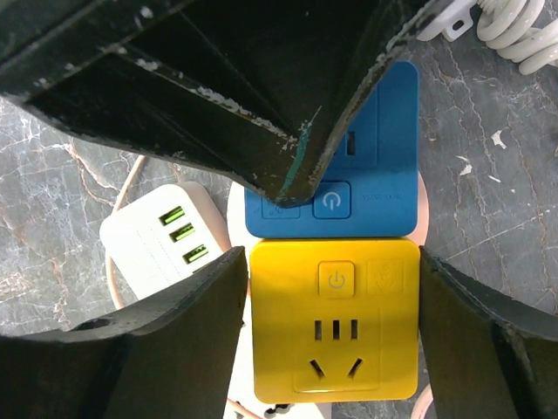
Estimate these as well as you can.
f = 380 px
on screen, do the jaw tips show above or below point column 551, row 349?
In the photo, the jaw tips are above point column 551, row 349.
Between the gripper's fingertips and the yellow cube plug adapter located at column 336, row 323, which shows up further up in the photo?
In the photo, the gripper's fingertips appear further up.
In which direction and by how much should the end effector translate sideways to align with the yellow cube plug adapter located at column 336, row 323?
Best guess: 3 mm right.
